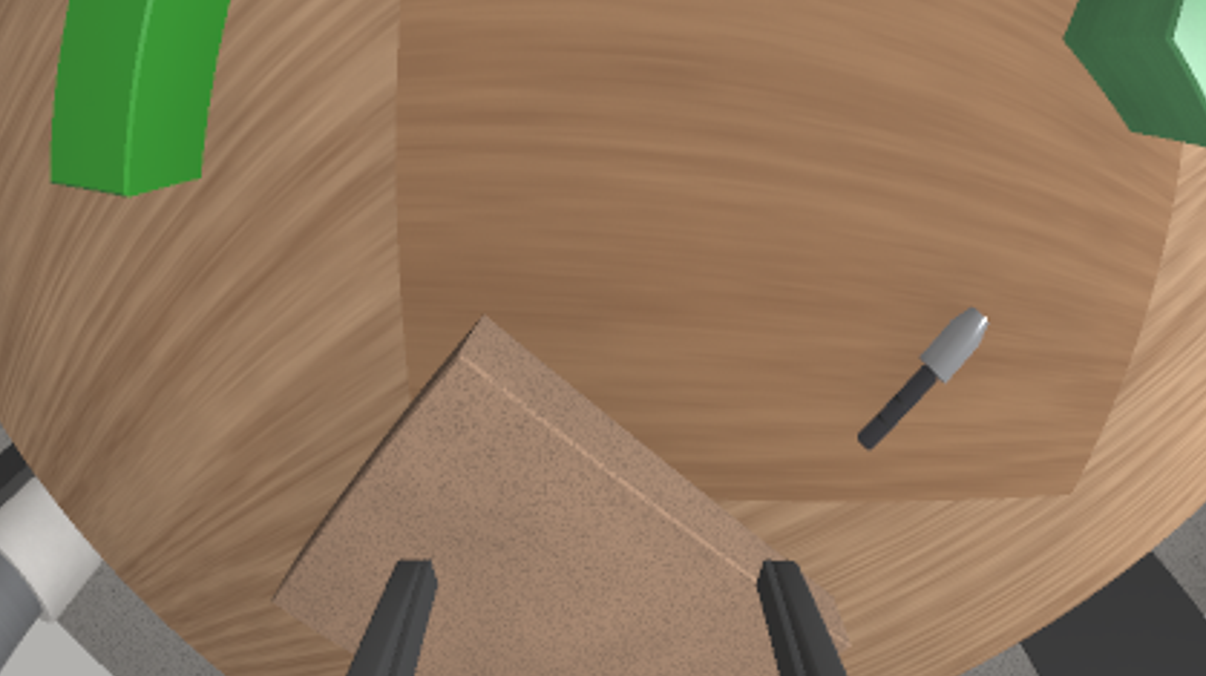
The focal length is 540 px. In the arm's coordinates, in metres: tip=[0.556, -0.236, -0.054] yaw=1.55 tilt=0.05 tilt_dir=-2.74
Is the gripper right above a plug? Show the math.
Plug: pixel (922, 378)
Where the gripper would land: (598, 522)
Offset right in the image ≈ 0.090 m
Offset up in the image ≈ 0.034 m
Image right, in the arm's axes = (cos(yaw), sin(yaw)) = (cos(1.55), sin(1.55)) = (0.021, 1.000)
Image up, in the arm's axes = (-sin(yaw), cos(yaw)) = (-1.000, 0.021)
Move = offset right × image right + offset up × image up = 0.090 × (0.021, 1.000) + 0.034 × (-1.000, 0.021) = (-0.032, 0.091) m
Goal = tip + move = (0.556, -0.236) + (-0.032, 0.091) = (0.524, -0.145) m
Length of the move = √((-0.032)² + 0.091²) = 0.096 m
Lined up (within 0.02 m)? 0.096 ≥ 0.02, so no
